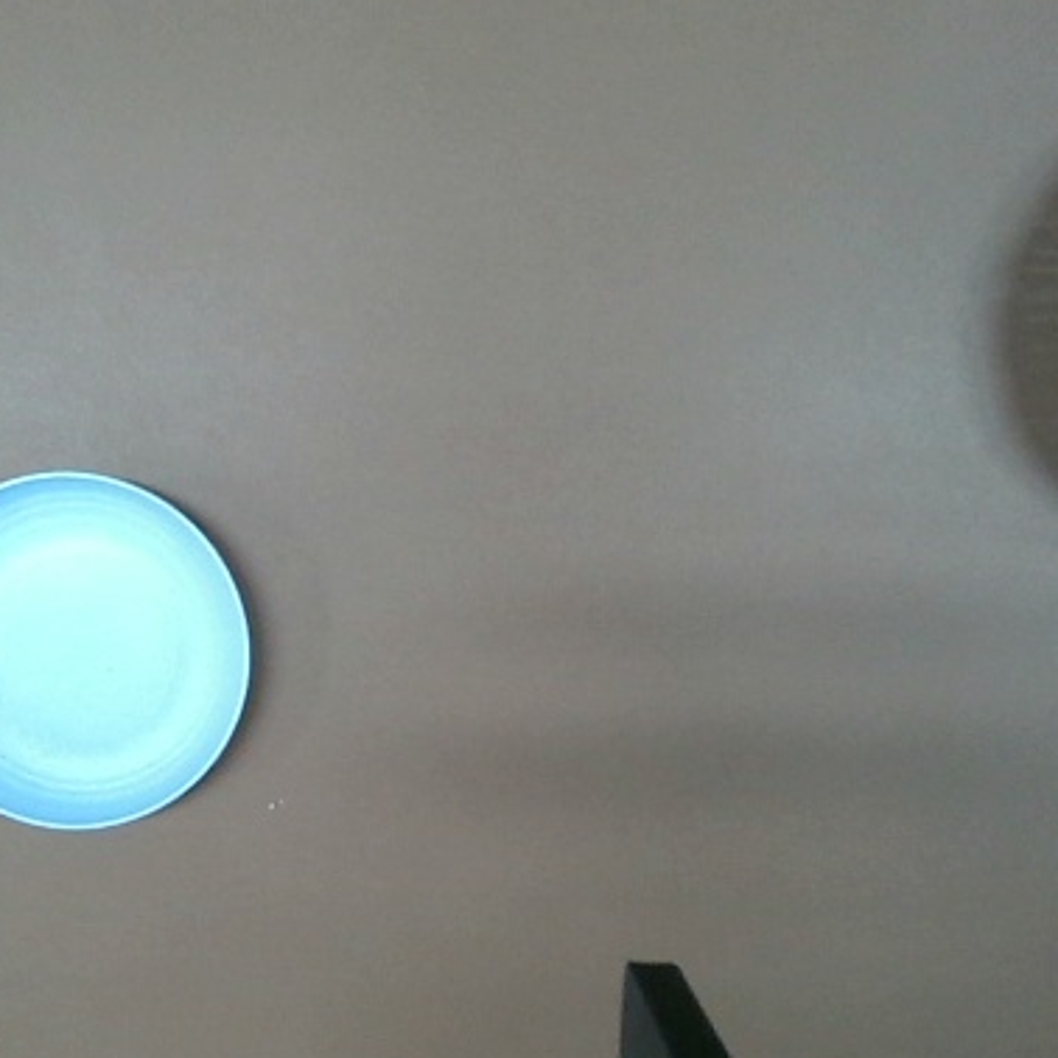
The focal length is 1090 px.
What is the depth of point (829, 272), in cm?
59.8
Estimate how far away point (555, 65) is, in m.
0.585
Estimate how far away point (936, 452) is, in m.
0.610
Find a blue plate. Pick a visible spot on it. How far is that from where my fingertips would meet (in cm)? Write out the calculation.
Where the fingertips would meet: pixel (304, 1023), depth ≈ 16.4 cm
Blue plate: pixel (74, 650), depth ≈ 61.5 cm
Forward = object depth - fingertip depth = 61.5 - 16.4 = 45.1 cm
Right of the fingertips ≈ -15.9 cm
Down from the fingertips ≈ -4.1 cm
Total distance = √(forward² + right² + down²) = √(45.1² + (-15.9)² + (-4.1)²) = 48.0 cm
